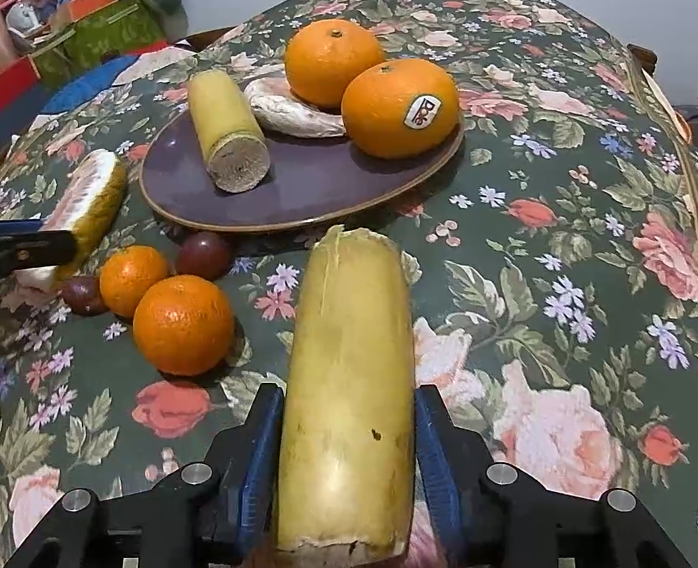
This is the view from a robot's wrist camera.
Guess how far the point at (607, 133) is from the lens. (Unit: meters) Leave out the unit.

0.228

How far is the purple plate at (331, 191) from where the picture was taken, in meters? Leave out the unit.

0.203

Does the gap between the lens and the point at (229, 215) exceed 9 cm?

Yes.

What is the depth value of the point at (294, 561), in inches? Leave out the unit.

3.1

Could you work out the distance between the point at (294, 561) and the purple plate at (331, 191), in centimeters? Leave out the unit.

16.7

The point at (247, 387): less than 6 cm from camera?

No.

